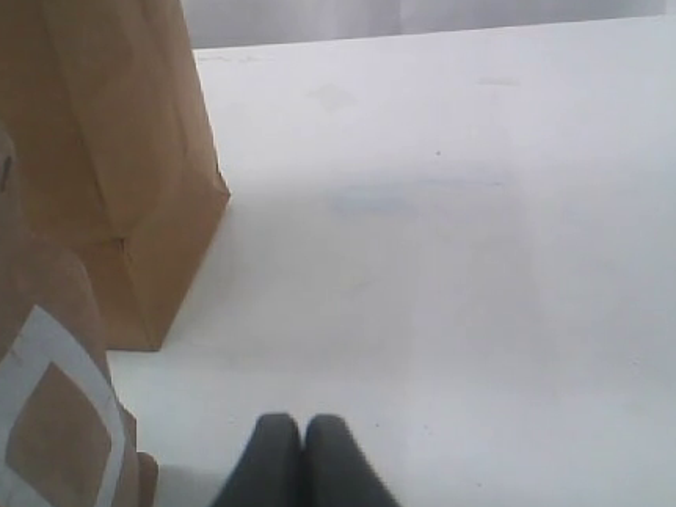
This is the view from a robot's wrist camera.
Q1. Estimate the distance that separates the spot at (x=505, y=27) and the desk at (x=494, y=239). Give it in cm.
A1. 39.3 cm.

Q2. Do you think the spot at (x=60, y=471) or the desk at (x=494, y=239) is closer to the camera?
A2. The spot at (x=60, y=471).

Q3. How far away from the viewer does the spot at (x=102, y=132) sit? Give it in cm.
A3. 33.1 cm.

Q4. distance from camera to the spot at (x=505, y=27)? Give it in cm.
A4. 76.1 cm.

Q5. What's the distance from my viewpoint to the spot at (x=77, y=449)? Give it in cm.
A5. 23.5 cm.

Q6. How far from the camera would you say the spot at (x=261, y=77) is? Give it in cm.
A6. 65.7 cm.

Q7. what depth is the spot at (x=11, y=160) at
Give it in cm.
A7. 22.5 cm.

